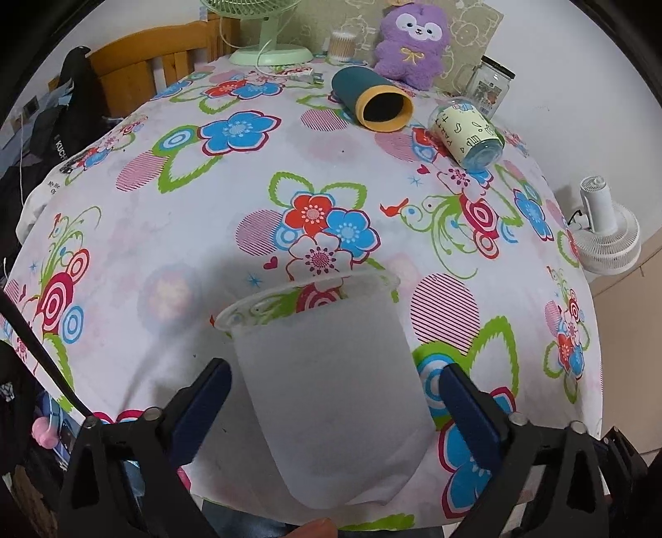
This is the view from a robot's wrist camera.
Looking at point (217,181) and point (149,351), the one further back is point (217,181).
The z-distance from the camera to point (232,224) is 16.1 cm.
From the lens, point (259,460) is about 10.4 cm away.
From point (167,158) to point (217,181) it is 7.7 cm.
